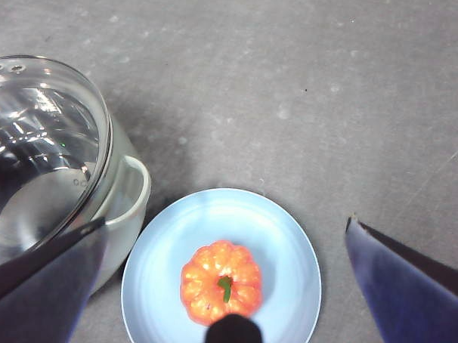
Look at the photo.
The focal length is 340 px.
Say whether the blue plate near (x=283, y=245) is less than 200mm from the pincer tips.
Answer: no
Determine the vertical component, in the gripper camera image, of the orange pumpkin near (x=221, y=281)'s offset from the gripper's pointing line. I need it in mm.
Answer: down by 137mm
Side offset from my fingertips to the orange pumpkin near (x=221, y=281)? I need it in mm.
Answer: left by 6mm
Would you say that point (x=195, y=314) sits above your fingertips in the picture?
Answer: no
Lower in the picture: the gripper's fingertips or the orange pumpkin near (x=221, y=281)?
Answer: the orange pumpkin near (x=221, y=281)
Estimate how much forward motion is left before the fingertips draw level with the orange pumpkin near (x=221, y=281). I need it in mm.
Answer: 128mm
